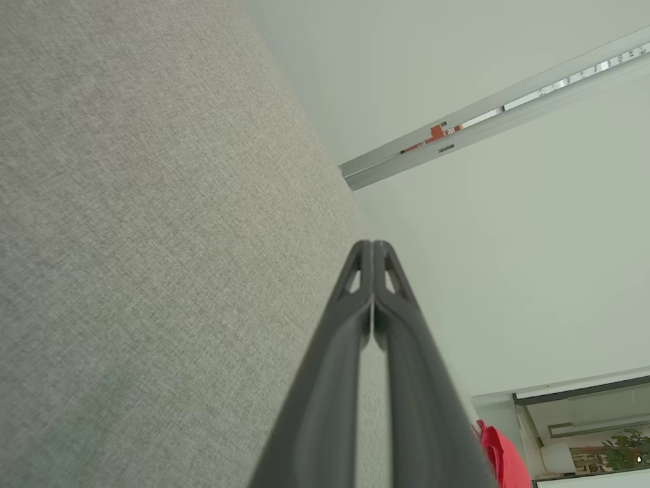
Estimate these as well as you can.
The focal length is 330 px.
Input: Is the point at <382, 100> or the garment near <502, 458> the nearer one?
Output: The garment near <502, 458>
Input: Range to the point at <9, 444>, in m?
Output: Roughly 0.12 m
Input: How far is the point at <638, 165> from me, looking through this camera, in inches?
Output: Roughly 25 in
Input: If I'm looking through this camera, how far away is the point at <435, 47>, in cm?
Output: Roughly 60 cm
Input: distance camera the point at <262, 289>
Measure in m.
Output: Roughly 0.24 m
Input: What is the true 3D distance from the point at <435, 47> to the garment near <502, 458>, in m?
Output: Roughly 0.72 m
